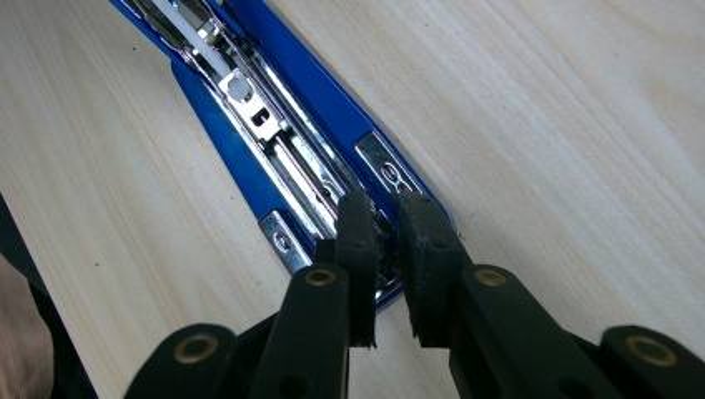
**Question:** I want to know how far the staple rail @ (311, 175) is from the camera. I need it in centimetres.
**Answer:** 13.6 cm.

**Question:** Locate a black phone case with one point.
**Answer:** Not found.

